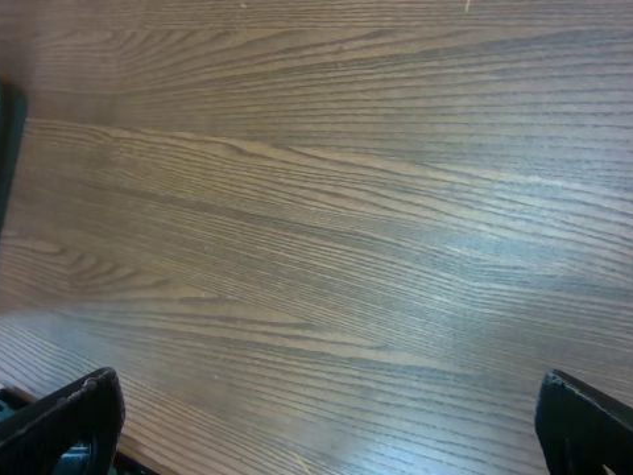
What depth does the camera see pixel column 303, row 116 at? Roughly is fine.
17 inches

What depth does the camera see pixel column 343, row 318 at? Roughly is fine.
15 inches

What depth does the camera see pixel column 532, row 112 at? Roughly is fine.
13 inches

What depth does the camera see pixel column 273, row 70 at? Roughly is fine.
17 inches

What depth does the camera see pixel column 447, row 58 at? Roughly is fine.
15 inches

